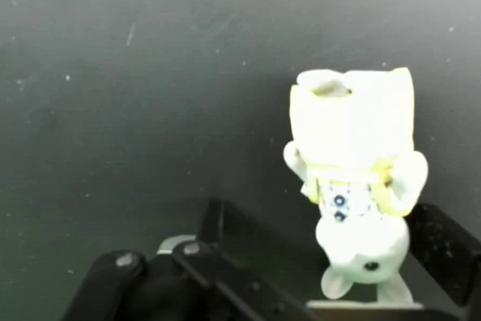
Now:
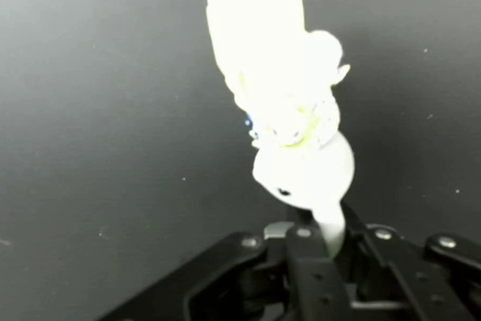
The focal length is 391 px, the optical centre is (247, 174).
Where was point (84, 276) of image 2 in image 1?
out of view
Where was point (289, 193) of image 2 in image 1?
moved
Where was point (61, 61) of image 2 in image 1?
out of view
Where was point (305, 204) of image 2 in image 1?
moved
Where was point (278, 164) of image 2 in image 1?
moved
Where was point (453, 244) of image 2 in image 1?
on the gripper
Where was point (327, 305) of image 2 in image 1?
on the gripper
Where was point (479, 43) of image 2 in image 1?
out of view
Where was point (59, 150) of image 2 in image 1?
out of view
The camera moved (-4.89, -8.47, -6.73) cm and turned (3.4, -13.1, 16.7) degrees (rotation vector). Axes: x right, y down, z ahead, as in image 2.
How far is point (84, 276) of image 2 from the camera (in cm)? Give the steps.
In image 1: out of view, so can't triangulate
Depth by eye ~ 23.9 cm
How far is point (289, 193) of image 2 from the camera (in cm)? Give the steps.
In image 1: it moved, so can't triangulate
Depth by eye ~ 13.7 cm
